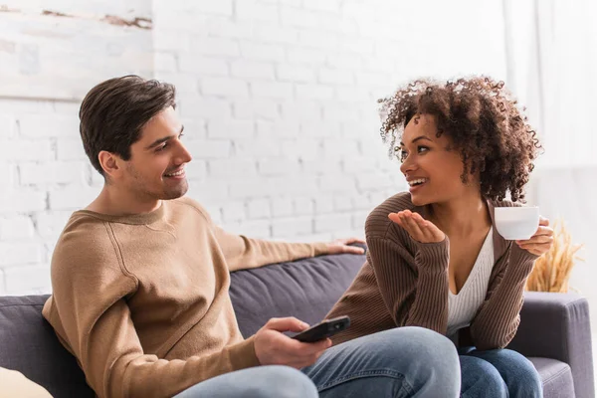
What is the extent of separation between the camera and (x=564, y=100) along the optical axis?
147 inches

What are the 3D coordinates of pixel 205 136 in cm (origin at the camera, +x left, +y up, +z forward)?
(36, 24, 294)

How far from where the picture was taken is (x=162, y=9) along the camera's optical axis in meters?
2.80

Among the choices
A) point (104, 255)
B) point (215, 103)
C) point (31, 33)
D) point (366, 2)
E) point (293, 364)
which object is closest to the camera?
point (293, 364)

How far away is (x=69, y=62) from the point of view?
98.9 inches

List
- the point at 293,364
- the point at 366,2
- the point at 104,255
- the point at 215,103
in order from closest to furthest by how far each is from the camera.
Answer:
the point at 293,364
the point at 104,255
the point at 215,103
the point at 366,2

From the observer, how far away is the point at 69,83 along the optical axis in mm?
2510

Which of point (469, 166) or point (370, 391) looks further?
point (469, 166)

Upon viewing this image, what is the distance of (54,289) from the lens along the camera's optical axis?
163 cm

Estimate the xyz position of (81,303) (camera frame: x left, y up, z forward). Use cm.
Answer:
(45, -22, 157)

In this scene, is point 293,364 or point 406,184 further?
point 406,184

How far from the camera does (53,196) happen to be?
8.27ft

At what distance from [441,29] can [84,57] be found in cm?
205

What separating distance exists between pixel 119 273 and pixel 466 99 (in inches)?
36.7

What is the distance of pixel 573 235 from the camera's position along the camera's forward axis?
3.79m

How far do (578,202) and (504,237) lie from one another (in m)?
2.25

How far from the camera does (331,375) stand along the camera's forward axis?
1.53 m

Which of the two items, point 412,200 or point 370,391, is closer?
point 370,391

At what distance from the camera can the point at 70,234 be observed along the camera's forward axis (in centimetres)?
166

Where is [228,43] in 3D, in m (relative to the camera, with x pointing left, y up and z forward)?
(0.28, 0.63, 3.04)

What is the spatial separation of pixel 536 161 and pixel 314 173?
4.15ft

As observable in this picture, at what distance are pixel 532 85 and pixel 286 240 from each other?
1.59 m

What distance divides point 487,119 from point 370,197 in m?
1.74
